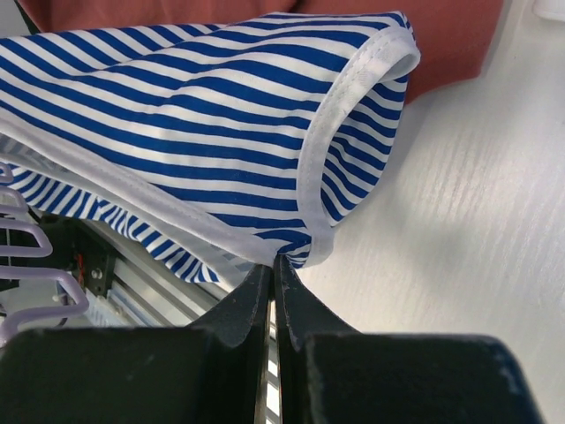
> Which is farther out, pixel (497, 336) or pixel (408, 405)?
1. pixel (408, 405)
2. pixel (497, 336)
2
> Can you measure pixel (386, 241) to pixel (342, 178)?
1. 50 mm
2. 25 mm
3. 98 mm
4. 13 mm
1
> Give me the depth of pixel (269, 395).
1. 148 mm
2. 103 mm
2
